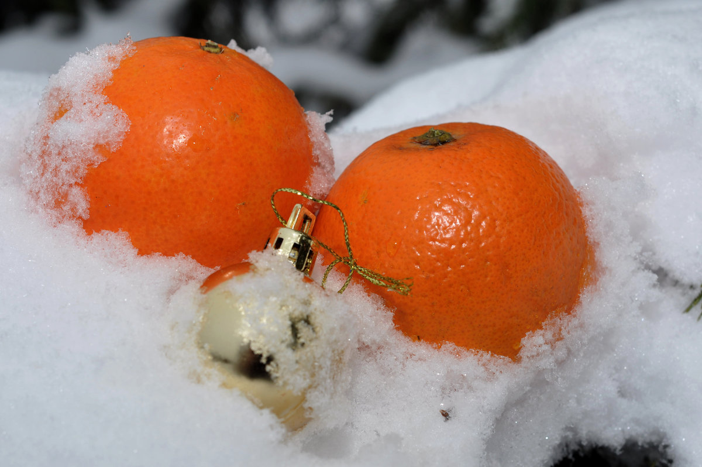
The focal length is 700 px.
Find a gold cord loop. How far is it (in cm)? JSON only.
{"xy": [350, 258], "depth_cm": 16.6}
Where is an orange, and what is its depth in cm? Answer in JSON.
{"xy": [198, 151], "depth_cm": 16.9}
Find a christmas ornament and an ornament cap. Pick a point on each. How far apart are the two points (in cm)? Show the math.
Christmas ornament: pixel (276, 319), depth ≈ 15.1 cm
Ornament cap: pixel (296, 239), depth ≈ 16.3 cm
Offset in the image plane ≈ 1.7 cm
Depth offset = 16.3 − 15.1 = 1.2 cm
Total distance = √(offset in the image plane² + depth offset²) = √(1.7² + 1.2²) = 2.1 cm
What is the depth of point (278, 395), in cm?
15.1
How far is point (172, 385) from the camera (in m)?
0.156
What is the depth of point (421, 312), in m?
0.168
